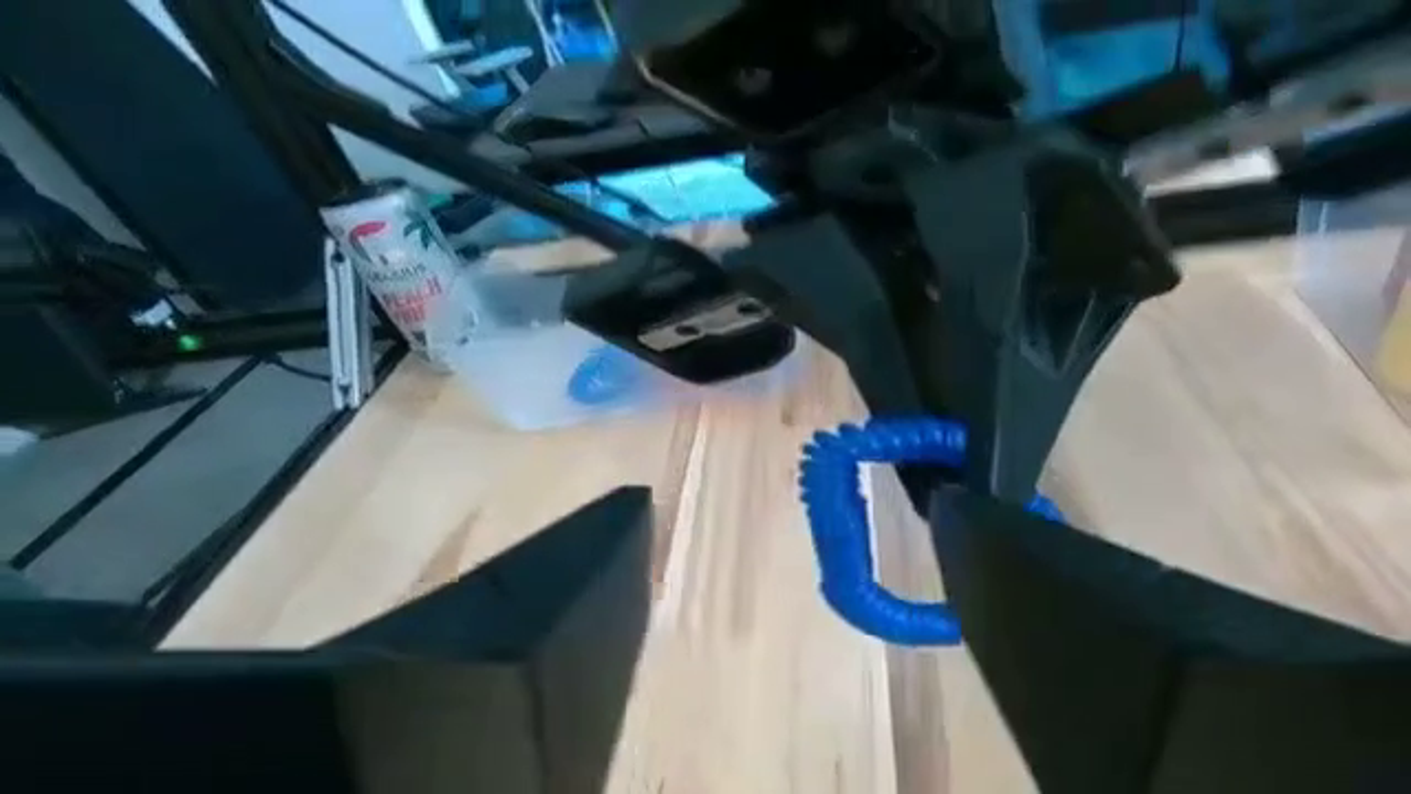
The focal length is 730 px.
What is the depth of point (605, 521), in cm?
9.0
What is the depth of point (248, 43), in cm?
44.0
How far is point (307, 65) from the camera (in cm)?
46.6
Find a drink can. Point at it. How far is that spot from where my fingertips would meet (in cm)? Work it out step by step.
Where the fingertips would meet: pixel (789, 523), depth: about 10.9 cm
Drink can: pixel (380, 221), depth: about 49.7 cm
Forward = object depth - fingertip depth = 49.7 - 10.9 = 38.8 cm
Right of the fingertips: about -24.3 cm
Down from the fingertips: about -14.1 cm
Distance = sqrt(forward^2 + right^2 + down^2) = sqrt(38.8^2 + (-24.3)^2 + (-14.1)^2) = 47.9 cm
